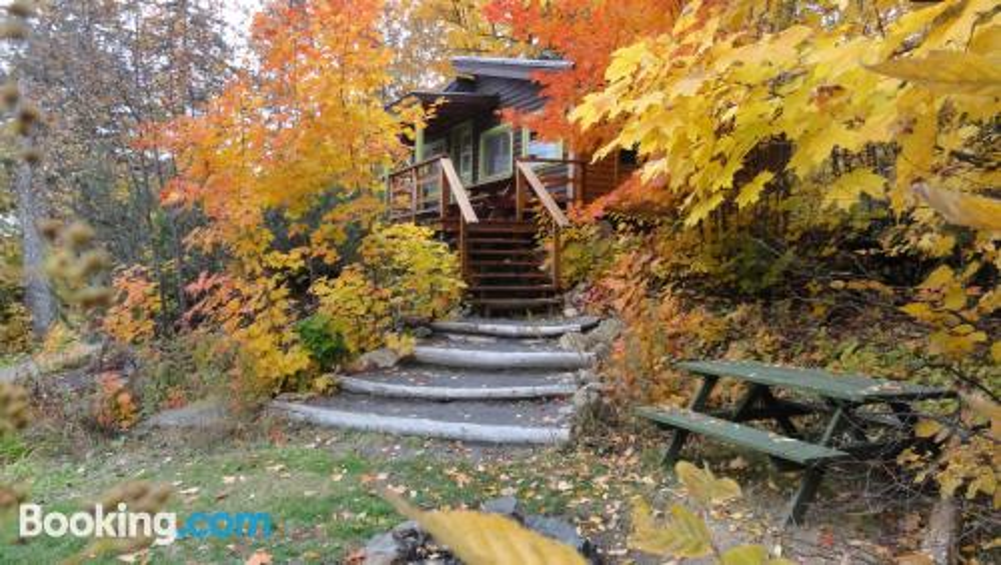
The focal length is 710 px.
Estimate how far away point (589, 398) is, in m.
5.500
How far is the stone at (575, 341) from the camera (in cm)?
744.7
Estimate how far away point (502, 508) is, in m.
3.920
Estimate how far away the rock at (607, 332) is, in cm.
738.1
